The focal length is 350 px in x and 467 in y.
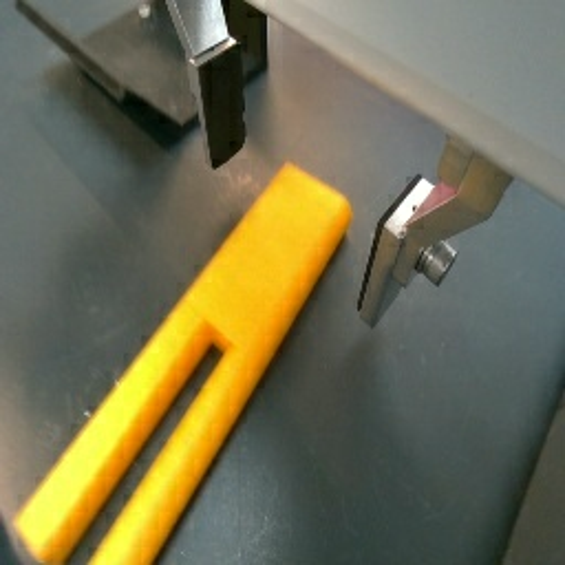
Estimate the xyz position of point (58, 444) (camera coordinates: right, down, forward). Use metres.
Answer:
(-0.082, 0.046, 0.129)

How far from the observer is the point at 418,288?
156 millimetres

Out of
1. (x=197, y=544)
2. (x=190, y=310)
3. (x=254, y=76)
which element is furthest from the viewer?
(x=254, y=76)

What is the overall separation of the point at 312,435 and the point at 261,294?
45mm

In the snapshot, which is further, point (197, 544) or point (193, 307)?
point (193, 307)

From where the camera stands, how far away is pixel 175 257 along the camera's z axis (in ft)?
0.550

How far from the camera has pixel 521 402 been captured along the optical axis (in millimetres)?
132

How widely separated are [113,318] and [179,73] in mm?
137

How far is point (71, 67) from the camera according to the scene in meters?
0.246

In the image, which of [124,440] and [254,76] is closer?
[124,440]

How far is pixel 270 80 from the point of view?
23.2 cm

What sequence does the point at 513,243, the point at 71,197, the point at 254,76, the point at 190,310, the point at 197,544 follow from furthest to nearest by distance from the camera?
the point at 254,76 → the point at 71,197 → the point at 513,243 → the point at 190,310 → the point at 197,544

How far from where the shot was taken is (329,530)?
115 mm

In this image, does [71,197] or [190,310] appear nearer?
[190,310]

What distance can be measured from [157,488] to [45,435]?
2.20 inches

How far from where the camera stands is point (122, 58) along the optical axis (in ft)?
0.775

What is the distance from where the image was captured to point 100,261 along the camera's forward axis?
168mm

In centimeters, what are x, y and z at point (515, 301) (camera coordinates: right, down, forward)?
(10.7, 0.6, 15.2)

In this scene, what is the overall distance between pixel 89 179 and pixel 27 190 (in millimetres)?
34

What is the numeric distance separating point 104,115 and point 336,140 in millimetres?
148

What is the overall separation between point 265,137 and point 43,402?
15.0cm

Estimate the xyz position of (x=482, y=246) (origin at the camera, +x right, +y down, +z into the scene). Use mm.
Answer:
(100, -13, 166)

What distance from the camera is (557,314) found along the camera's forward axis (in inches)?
5.86
